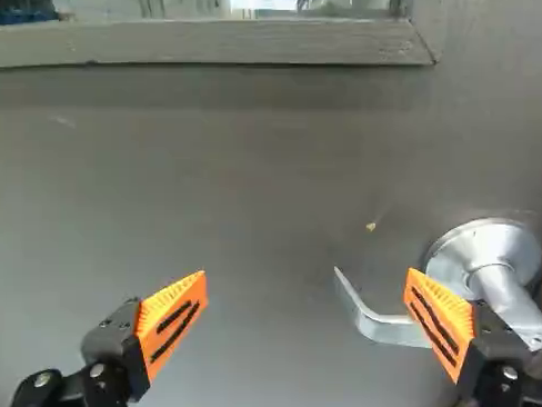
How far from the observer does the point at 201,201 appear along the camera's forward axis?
24.5 cm

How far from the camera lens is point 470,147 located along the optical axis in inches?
7.05

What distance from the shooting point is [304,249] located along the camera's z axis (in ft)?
0.82

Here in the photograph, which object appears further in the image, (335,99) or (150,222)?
(150,222)

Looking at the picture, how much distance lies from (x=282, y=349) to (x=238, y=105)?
0.29 meters

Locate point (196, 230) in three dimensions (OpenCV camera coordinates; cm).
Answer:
(-7.1, 2.7, 26.2)

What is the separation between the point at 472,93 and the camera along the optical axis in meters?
0.16

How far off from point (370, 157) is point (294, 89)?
7.4 cm

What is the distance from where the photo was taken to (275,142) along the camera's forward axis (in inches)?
8.13

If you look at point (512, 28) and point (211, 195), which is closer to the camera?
point (512, 28)

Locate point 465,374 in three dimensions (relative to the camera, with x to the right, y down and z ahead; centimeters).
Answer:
(8.5, 7.5, 10.3)

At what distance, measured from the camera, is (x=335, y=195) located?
0.22 m

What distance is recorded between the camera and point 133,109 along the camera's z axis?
0.22 metres

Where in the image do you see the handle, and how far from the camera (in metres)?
(481,247), 0.201 metres

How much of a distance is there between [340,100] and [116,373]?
192 mm

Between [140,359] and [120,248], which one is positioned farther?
[120,248]

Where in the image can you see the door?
(256, 207)

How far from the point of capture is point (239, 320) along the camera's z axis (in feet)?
1.03

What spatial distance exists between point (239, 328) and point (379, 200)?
0.748 feet
